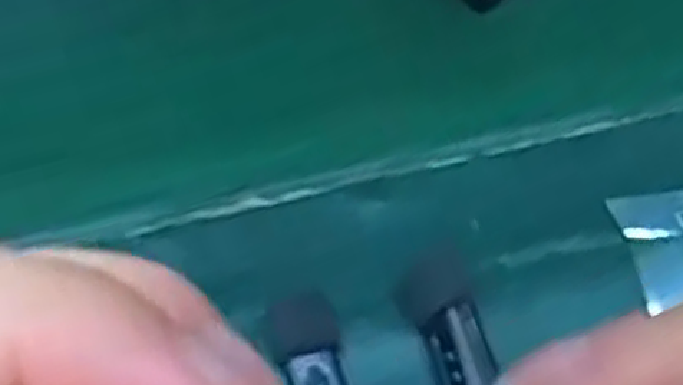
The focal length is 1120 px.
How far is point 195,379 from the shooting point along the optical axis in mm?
82

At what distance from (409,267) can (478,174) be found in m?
0.04

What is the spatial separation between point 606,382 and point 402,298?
0.751 feet

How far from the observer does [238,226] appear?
0.36m

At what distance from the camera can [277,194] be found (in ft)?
1.24

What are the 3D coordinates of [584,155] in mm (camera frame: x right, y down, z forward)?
(83, -12, 375)

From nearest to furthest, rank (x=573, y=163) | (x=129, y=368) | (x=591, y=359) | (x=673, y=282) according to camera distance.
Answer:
(x=129, y=368)
(x=591, y=359)
(x=673, y=282)
(x=573, y=163)

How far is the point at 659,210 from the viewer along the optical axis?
0.34 metres

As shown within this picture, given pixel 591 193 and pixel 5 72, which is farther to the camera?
pixel 5 72

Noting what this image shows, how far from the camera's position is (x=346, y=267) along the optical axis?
350 mm

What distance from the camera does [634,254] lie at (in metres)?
0.34

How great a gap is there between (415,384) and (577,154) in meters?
0.10

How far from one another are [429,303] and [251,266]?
0.06 m

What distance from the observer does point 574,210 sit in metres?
0.35

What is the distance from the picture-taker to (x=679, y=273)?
1.081 ft

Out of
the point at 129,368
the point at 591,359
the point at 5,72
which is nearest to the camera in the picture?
the point at 129,368

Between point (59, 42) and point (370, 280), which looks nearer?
point (370, 280)

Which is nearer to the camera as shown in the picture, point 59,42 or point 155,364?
point 155,364

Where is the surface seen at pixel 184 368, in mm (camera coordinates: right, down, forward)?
(-11, 13, 82)

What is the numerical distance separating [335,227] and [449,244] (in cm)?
3.7

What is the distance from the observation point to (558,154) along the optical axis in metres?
0.38

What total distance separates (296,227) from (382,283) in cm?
3.4

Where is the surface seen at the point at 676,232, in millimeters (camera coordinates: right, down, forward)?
(103, 12, 338)
